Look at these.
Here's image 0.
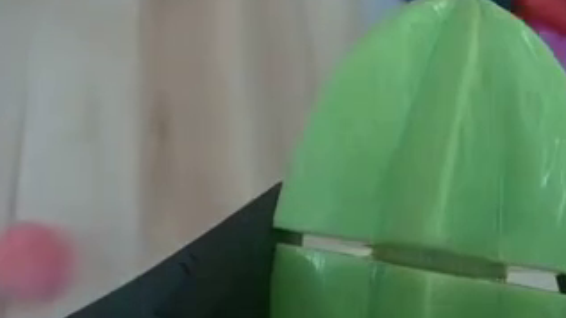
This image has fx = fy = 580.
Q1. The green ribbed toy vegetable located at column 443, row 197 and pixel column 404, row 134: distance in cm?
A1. 1.1 cm

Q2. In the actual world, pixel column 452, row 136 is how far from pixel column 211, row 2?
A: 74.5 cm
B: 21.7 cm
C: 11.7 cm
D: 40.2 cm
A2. B

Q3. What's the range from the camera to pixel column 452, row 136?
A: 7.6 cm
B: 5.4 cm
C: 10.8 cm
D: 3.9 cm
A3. A

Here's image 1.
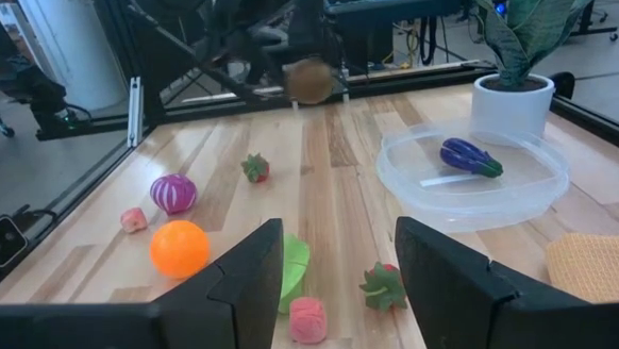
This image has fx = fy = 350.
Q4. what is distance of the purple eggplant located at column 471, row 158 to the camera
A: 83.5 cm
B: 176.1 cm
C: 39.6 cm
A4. C

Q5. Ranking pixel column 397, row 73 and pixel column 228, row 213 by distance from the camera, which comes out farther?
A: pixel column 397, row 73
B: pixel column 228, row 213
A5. A

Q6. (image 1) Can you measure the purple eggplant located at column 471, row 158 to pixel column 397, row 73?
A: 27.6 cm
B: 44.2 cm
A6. B

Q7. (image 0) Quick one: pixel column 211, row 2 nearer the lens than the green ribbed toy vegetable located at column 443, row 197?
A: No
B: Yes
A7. A

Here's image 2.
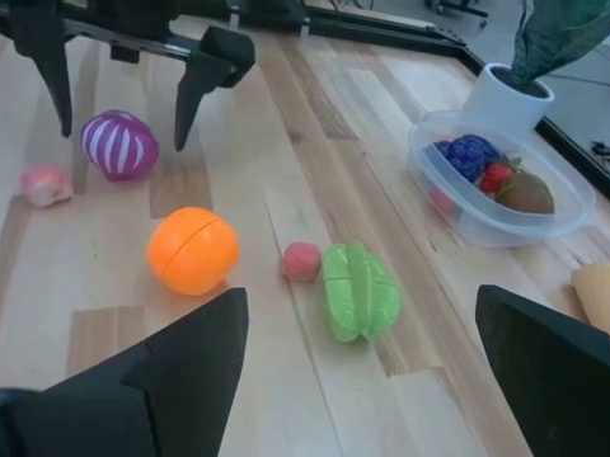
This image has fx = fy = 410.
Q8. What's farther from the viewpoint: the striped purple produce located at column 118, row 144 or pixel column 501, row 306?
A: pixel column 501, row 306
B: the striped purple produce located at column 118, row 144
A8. B

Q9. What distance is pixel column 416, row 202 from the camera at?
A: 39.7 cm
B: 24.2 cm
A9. A

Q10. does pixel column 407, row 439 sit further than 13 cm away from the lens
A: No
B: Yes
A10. B

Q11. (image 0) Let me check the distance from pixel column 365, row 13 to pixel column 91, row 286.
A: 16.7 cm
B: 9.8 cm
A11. A

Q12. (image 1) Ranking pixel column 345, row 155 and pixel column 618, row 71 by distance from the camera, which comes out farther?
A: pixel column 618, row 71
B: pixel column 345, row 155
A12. A

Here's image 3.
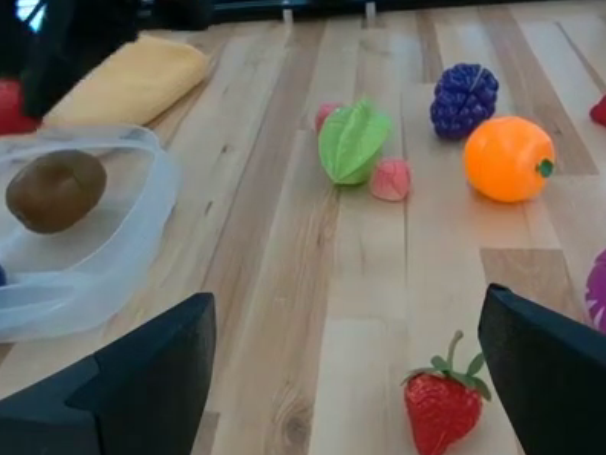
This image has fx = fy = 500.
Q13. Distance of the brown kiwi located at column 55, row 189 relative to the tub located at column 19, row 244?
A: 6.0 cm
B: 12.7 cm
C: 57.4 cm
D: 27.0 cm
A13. A

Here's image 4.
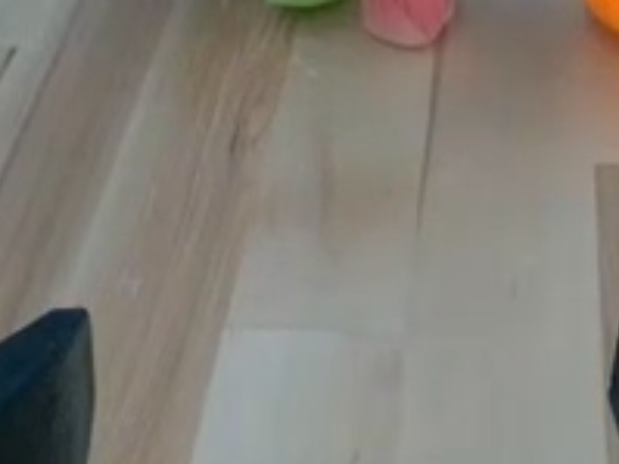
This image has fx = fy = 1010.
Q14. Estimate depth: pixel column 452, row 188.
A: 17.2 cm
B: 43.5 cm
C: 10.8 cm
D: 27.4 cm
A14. D

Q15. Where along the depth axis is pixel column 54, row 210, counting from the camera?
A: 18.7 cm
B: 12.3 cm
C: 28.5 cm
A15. C

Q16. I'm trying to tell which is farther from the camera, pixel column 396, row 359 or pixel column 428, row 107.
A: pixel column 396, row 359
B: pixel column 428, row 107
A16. B

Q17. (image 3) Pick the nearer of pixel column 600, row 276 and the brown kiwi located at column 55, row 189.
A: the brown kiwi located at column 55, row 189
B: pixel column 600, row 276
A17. B

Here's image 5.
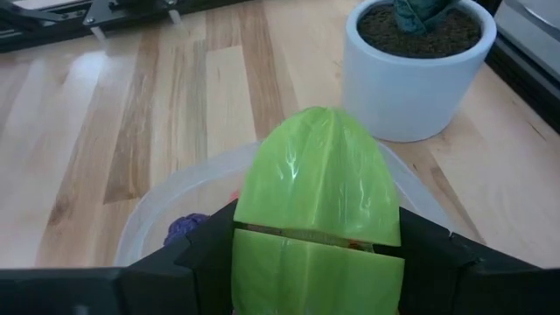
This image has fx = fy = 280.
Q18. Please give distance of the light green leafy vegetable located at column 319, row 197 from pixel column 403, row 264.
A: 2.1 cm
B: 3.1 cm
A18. B

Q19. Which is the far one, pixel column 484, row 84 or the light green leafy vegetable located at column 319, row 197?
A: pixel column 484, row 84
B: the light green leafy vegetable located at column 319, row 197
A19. A

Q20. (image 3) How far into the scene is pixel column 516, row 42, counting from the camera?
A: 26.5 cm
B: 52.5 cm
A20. B

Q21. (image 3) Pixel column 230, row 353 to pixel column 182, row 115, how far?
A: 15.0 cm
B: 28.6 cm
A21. B

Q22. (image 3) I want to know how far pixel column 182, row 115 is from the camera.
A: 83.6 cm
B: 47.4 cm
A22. B

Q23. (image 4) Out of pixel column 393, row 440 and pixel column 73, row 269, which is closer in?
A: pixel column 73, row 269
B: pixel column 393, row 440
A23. B

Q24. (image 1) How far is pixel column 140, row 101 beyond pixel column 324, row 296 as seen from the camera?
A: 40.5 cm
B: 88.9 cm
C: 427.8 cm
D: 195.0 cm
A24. A

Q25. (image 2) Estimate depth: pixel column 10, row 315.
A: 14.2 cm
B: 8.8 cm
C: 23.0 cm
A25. C

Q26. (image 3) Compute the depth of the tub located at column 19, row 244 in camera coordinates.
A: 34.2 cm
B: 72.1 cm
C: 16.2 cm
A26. A

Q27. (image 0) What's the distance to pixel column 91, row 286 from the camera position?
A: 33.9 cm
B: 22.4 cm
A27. B

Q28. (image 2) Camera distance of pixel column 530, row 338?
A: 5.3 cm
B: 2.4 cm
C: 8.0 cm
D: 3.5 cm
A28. C

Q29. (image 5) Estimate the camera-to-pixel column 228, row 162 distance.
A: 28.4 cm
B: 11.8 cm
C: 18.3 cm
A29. C

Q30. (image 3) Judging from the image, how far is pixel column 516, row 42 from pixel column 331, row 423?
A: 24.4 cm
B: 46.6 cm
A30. B

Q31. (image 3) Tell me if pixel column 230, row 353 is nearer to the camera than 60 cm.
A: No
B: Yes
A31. B

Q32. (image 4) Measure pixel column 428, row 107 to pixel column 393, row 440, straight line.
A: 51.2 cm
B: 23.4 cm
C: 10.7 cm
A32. C

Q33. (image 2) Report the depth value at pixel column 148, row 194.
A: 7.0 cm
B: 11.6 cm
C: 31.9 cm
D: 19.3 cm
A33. C

